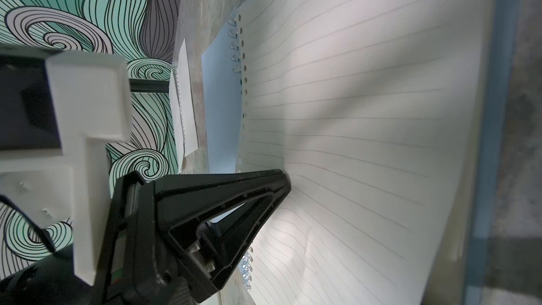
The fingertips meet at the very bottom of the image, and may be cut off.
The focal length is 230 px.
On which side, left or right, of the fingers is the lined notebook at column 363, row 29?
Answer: right
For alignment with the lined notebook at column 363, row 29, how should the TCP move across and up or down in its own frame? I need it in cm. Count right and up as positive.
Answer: (3.5, 8.9)
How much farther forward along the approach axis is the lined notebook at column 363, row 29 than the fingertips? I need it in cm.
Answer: 4.8
